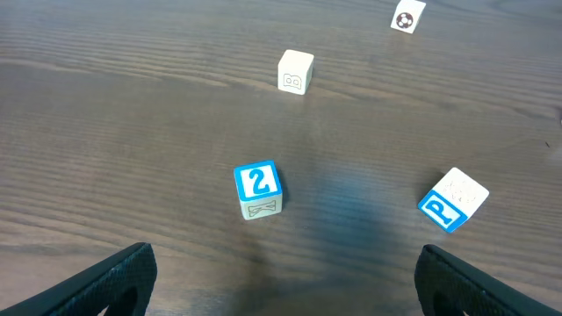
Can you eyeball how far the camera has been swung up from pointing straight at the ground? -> About 36°
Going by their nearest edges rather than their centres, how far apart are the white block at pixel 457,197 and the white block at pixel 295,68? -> About 15 cm
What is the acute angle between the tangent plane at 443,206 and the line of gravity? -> About 2°
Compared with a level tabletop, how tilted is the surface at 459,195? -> About 2°
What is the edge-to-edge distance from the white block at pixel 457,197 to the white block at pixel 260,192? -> About 11 cm
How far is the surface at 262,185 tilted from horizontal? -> About 1°
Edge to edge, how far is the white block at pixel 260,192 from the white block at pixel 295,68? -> About 11 cm
